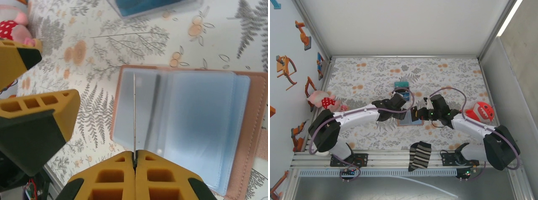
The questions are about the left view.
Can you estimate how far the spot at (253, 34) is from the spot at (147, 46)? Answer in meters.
0.105m
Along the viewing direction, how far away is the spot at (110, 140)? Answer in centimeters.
23.4cm
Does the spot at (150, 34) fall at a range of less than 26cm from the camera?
Yes
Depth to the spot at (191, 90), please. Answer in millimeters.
148mm
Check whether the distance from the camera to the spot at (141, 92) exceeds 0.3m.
No
